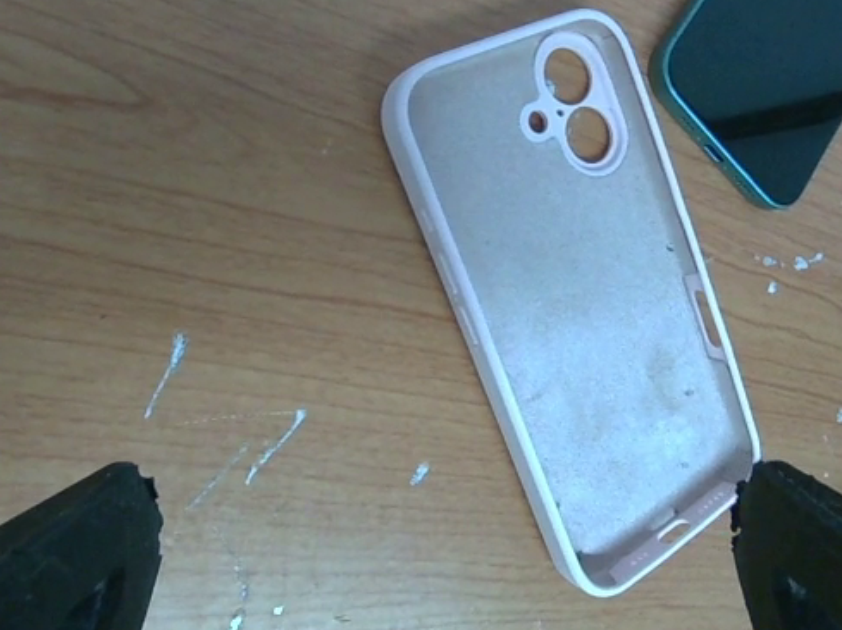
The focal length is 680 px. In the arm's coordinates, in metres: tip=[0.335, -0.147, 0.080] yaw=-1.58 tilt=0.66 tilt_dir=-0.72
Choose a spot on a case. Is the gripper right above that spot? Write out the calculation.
Case: at (563, 247)
Where the gripper would land: (309, 421)
Offset right in the image: about 0.070 m
Offset up in the image: about 0.043 m
Image right, in the arm's axes = (cos(yaw), sin(yaw)) = (cos(-1.58), sin(-1.58)) = (-0.009, -1.000)
Image up, in the arm's axes = (-sin(yaw), cos(yaw)) = (1.000, -0.009)
Move = offset right * image right + offset up * image up = 0.070 * (-0.009, -1.000) + 0.043 * (1.000, -0.009) = (0.042, -0.070) m
New position = tip + move = (0.335, -0.147) + (0.042, -0.070) = (0.377, -0.217) m
Length of the move = sqrt(0.042^2 + (-0.070)^2) = 0.082 m
Lined up (within 0.02 m)? 0.082 >= 0.02, so no
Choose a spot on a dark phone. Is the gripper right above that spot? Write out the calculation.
Dark phone: at (780, 33)
Where the gripper would land: (309, 421)
Offset right in the image: about 0.152 m
Offset up in the image: about 0.114 m
Image right, in the arm's axes = (cos(yaw), sin(yaw)) = (cos(-1.58), sin(-1.58)) = (-0.009, -1.000)
Image up, in the arm's axes = (-sin(yaw), cos(yaw)) = (1.000, -0.009)
Move = offset right * image right + offset up * image up = 0.152 * (-0.009, -1.000) + 0.114 * (1.000, -0.009) = (0.113, -0.153) m
New position = tip + move = (0.335, -0.147) + (0.113, -0.153) = (0.448, -0.300) m
Length of the move = sqrt(0.113^2 + (-0.153)^2) = 0.190 m
Lined up (within 0.02 m)? 0.190 >= 0.02, so no
